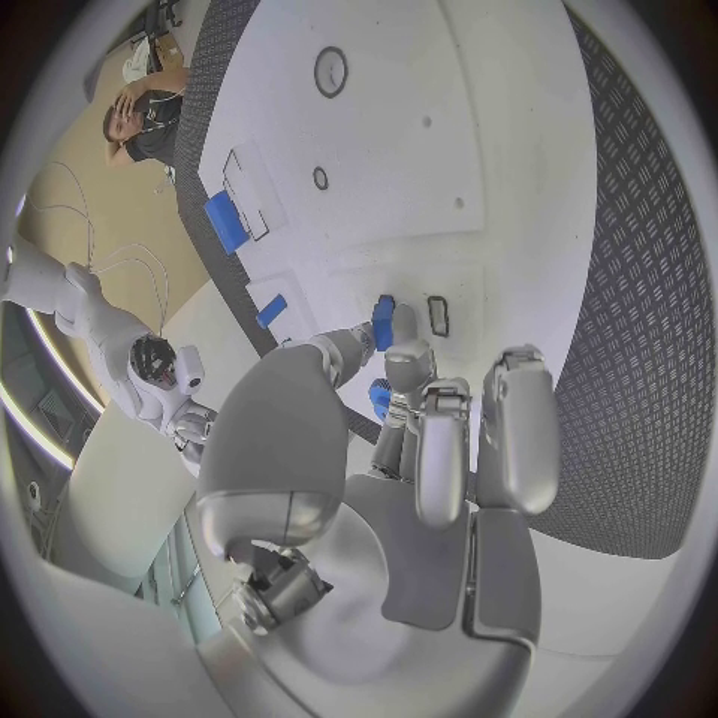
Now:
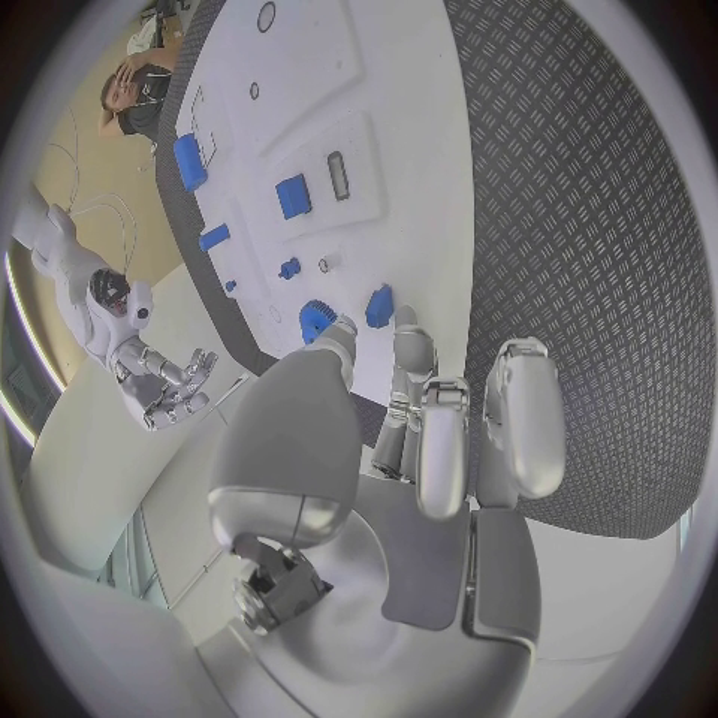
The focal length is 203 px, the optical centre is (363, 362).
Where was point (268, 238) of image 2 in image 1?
[336, 321]
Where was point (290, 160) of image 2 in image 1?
[376, 274]
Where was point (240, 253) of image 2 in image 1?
[299, 322]
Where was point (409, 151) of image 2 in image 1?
[517, 317]
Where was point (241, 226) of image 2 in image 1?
[300, 298]
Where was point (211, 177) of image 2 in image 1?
[255, 239]
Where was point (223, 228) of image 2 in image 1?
[279, 299]
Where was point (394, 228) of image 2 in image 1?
[485, 364]
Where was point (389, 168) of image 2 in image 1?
[494, 323]
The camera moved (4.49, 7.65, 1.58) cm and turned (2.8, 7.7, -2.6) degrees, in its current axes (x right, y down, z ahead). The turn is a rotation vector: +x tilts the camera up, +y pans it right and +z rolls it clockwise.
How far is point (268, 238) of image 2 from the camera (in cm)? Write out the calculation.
Match in image 1: (336, 321)
Lens distortion: too large to triangulate
Depth by eye ≈ 18.1 cm
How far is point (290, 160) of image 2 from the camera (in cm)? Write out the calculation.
Match in image 1: (376, 274)
Lens distortion: too large to triangulate
Depth by eye ≈ 11.3 cm
